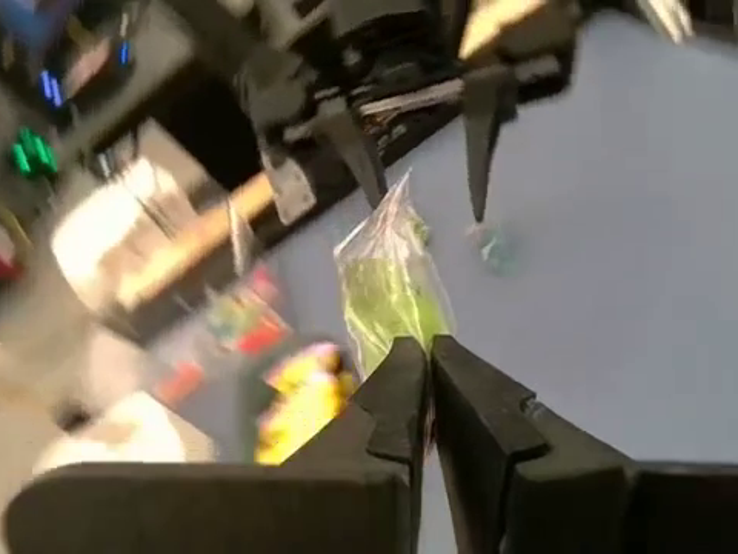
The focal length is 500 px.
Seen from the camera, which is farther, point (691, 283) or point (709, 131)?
point (709, 131)

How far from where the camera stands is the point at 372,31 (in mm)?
269

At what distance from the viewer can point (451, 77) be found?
0.29m

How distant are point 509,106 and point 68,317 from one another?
124.08 inches

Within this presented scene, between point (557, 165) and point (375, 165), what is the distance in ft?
0.77

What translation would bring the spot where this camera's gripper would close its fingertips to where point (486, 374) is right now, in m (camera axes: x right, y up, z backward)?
(0.007, 0.004, 0.025)

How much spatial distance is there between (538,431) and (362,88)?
0.883 ft

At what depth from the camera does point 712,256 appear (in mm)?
336

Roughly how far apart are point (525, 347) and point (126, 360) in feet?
1.53

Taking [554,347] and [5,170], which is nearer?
[554,347]

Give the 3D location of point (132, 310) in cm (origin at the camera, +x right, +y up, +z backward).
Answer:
(-32.3, -4.5, -68.7)

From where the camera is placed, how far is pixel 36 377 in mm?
2636

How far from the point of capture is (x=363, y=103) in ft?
0.99

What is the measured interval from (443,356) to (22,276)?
4.35 metres

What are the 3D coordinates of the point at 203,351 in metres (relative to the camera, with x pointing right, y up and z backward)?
(-0.179, -0.081, -0.542)

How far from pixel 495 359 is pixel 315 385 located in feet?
0.46

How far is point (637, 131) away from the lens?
0.43m

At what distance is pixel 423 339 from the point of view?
0.388 ft

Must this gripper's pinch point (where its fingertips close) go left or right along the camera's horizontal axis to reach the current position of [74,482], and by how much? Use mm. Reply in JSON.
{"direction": "left", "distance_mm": 33}

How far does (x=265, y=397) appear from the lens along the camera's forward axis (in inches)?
17.15

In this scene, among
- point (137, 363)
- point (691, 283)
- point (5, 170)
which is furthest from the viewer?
point (5, 170)

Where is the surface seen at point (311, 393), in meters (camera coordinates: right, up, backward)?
(-0.045, -0.091, -0.390)

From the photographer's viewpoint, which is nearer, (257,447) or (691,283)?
(691,283)

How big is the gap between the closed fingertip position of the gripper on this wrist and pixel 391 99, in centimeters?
22.7

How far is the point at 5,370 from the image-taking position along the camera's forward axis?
288.6 cm

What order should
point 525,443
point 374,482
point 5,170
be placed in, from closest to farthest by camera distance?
point 374,482 → point 525,443 → point 5,170

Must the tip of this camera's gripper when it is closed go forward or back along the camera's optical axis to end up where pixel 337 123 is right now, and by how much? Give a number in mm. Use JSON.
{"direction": "forward", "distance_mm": 182}
